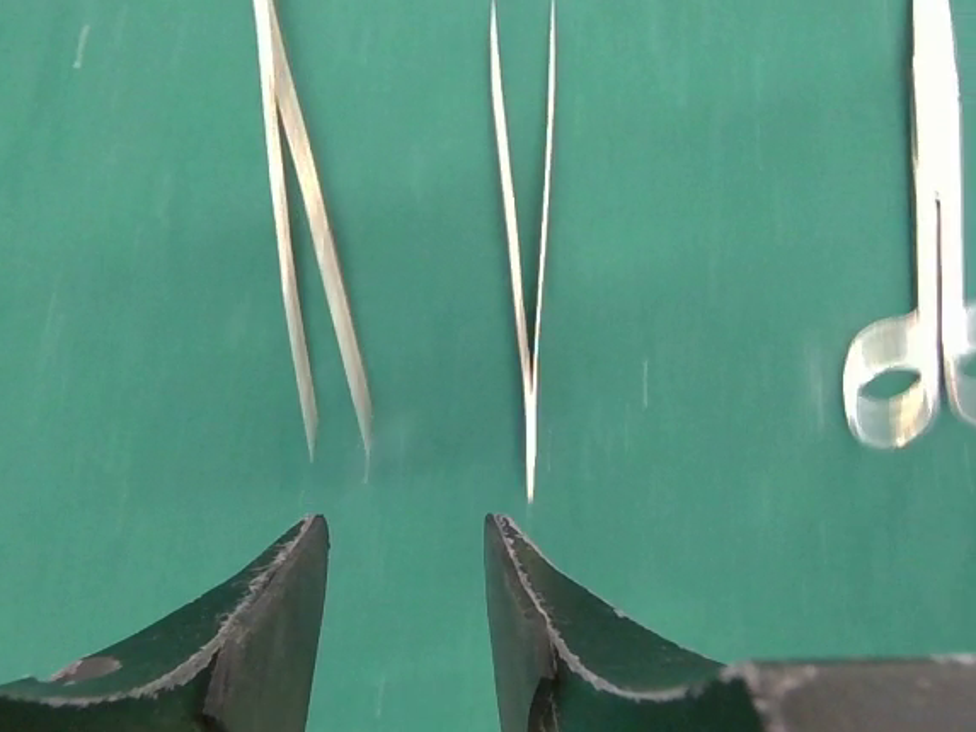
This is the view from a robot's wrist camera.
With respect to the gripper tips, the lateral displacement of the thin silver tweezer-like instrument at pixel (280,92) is 4 cm to the left.
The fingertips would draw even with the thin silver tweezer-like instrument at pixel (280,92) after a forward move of 11 cm.
